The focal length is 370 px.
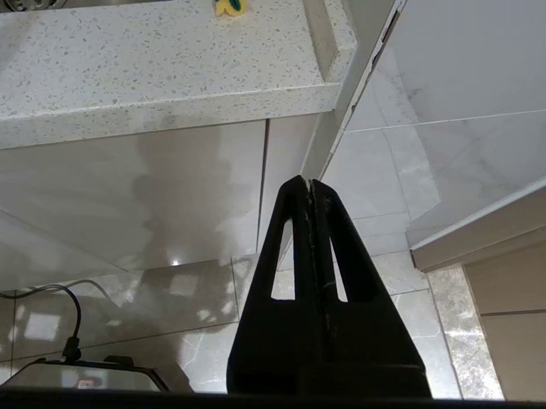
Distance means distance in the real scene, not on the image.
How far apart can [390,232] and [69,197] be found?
0.577m

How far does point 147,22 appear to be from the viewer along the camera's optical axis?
28.8 cm

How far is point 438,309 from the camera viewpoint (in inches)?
37.85

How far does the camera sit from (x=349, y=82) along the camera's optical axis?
0.268m

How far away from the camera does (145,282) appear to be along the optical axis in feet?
3.141

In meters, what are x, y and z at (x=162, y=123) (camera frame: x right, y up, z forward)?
(-0.086, 0.064, 0.289)

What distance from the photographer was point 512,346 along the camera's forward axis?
866mm

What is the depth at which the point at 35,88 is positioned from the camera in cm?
26.6

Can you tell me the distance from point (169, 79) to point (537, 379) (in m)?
1.000

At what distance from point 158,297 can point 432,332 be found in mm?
720

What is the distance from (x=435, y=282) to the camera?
977 mm

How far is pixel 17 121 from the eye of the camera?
261mm

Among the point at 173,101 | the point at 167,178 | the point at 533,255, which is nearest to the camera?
the point at 173,101

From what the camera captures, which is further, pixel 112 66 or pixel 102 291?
pixel 102 291

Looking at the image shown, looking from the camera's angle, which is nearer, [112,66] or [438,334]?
[112,66]

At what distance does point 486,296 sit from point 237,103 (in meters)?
0.894

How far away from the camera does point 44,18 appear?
287 millimetres

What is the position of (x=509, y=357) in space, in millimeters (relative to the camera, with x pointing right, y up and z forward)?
(580, -374, 883)

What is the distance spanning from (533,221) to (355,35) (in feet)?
1.863

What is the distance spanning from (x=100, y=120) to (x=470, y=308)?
1.006 meters

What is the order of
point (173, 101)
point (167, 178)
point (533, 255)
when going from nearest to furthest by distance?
1. point (173, 101)
2. point (167, 178)
3. point (533, 255)

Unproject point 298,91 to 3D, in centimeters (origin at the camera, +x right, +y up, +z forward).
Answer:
(2.0, 8.6, 27.9)

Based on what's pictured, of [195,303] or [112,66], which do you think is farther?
[195,303]
